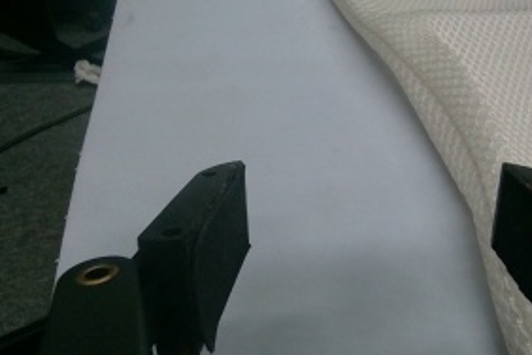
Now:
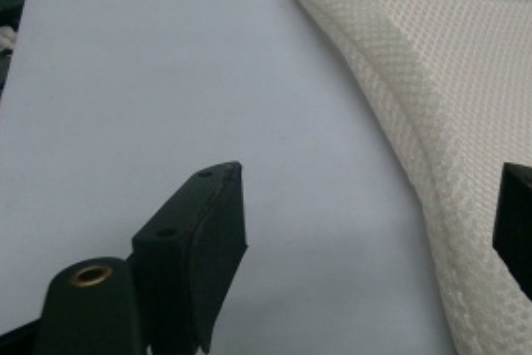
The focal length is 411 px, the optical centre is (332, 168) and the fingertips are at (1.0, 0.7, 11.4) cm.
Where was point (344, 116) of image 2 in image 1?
[393, 129]
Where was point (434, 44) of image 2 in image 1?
[482, 58]
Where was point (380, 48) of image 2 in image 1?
[428, 63]
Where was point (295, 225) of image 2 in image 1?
[345, 233]
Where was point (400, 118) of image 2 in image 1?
[450, 129]
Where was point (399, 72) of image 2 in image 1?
[447, 86]
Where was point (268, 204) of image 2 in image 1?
[320, 212]
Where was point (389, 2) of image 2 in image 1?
[437, 20]
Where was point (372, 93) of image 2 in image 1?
[421, 106]
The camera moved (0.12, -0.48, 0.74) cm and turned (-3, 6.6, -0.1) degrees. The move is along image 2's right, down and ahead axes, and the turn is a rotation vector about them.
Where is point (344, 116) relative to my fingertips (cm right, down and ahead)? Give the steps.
In image 1: (393, 129)
Lens distortion: small
With the camera's turn undone = (393, 129) rotated by (3, -6.6, 0.1) degrees = (346, 108)
Parallax in y = 108 − 116 = -8 px, too small to triangulate
Estimated depth ≈ 17.9 cm
Right of the camera = (x − centre x) × depth / focal length = (344 − 332) × 17.9 / 411 = 0.5 cm
Down from the camera = (y − centre y) × depth / focal length = (116 − 168) × 17.9 / 411 = -2.3 cm
Offset = (right, down, depth) − fingertips = (0.5, -2.3, 17.9) − (1.0, 0.7, 11.4) = (-0.5, -3.0, 6.5) cm
Would closing now pinch that exact spot? no
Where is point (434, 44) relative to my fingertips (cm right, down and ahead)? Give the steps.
In image 1: (482, 58)
Lens distortion: small
With the camera's turn undone = (482, 58) rotated by (3, -6.6, 0.1) degrees = (432, 39)
Parallax in y = 39 − 44 = -5 px, too small to triangulate
Estimated depth ≈ 21.2 cm
Right of the camera = (x − centre x) × depth / focal length = (434 − 332) × 21.2 / 411 = 5.3 cm
Down from the camera = (y − centre y) × depth / focal length = (44 − 168) × 21.2 / 411 = -6.4 cm
Offset = (right, down, depth) − fingertips = (5.3, -6.4, 21.2) − (1.0, 0.7, 11.4) = (4.3, -7.1, 9.8) cm
Would closing now pinch that exact spot? no
